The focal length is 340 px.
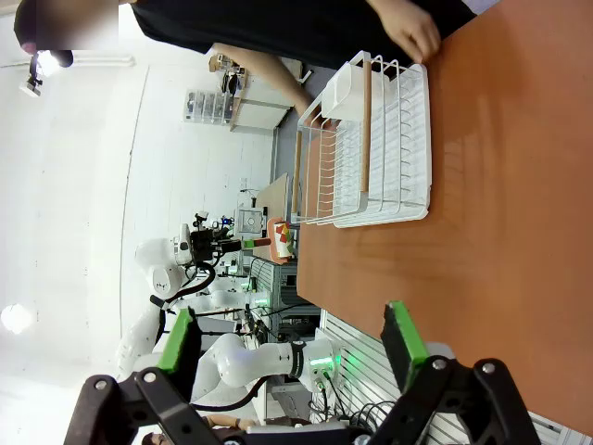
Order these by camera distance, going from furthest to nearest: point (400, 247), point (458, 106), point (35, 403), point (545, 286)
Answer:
point (35, 403)
point (400, 247)
point (458, 106)
point (545, 286)

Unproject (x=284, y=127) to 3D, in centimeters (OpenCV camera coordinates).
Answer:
(-15.2, -126.1, 403.9)

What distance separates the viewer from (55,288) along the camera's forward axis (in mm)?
3089

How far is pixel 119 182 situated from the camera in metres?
3.450

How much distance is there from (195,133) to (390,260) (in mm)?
3628

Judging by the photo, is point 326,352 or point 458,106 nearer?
point 458,106

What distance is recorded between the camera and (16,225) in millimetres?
2933

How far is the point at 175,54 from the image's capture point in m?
3.509

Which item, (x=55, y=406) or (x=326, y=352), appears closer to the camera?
(x=326, y=352)

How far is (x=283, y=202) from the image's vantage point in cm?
202.1

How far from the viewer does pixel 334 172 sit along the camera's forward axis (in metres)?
1.017

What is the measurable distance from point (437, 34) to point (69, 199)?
12.902ft

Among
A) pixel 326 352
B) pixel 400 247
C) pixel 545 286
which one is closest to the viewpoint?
pixel 545 286

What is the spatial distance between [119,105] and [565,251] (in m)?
4.281

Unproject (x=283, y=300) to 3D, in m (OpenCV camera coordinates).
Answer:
(-0.078, 0.424, 1.955)

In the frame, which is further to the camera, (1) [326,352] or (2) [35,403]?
(2) [35,403]

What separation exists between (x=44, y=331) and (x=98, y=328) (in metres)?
0.735

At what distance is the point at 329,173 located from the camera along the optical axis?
1070mm

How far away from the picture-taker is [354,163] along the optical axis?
89.7 centimetres

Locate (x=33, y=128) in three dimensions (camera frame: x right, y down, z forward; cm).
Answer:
(-319.2, -122.0, 303.7)

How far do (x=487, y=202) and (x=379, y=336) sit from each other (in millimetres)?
395

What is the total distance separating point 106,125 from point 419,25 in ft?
12.807

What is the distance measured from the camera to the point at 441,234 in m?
0.541
